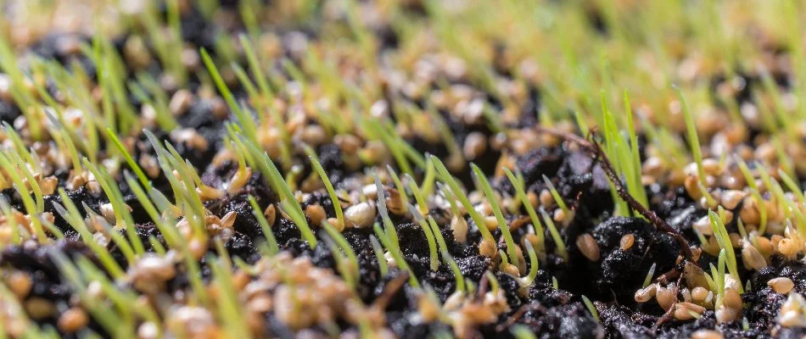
Give an estimate of the overall length of the pale green sprout at column 694, row 144.
17 millimetres end to end.

Give the true size of the brown twig at column 621, row 188 along its longest axis.
It comes to about 30 millimetres.

How far is the brown twig at column 621, row 188 from me, looking through this camera?
I'd estimate 156 millimetres.

